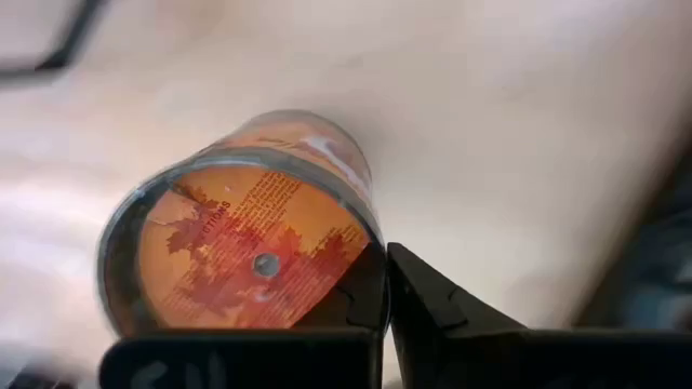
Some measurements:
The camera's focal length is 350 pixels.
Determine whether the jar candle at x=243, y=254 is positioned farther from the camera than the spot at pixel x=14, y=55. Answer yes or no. No
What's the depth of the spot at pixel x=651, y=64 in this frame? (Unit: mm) 152 millimetres
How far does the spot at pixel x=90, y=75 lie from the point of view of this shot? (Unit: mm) 202 millimetres
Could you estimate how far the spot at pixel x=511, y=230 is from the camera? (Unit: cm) 20 centimetres
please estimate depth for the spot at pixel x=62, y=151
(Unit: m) 0.23 metres
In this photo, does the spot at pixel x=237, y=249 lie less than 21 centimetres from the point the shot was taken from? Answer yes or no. Yes
